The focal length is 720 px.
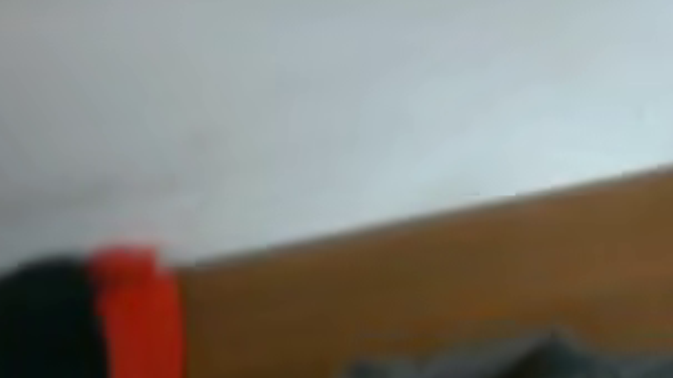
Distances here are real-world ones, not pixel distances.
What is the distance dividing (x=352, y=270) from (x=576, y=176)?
0.918 ft

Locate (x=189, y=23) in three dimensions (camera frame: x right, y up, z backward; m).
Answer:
(-0.121, 0.140, -0.620)

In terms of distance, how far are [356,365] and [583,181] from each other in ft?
1.127

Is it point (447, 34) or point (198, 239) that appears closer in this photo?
point (447, 34)

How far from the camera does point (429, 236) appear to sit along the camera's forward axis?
0.797 metres

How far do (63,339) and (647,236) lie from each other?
23.88 inches

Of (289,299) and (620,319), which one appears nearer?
(620,319)

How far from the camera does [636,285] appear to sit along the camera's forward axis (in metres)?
0.712

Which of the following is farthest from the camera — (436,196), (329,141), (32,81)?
(436,196)

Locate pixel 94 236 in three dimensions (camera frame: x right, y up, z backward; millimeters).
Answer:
(-246, -49, -775)

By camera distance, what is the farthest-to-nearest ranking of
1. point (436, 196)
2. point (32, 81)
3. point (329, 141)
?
1. point (436, 196)
2. point (329, 141)
3. point (32, 81)

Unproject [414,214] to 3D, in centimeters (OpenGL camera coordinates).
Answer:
(9.1, -2.9, -81.8)

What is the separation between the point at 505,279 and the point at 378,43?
278mm

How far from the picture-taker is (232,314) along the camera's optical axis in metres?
0.763

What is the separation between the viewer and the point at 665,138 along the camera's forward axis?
787 millimetres

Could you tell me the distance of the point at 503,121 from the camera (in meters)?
0.738

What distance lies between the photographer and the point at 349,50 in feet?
2.158

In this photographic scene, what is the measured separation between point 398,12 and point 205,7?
16.6 cm

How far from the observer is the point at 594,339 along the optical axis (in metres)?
0.677

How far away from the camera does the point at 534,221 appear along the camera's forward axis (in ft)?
2.596

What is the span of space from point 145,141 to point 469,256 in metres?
0.350

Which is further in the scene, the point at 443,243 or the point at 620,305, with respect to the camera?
the point at 443,243

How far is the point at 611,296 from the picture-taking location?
706 mm
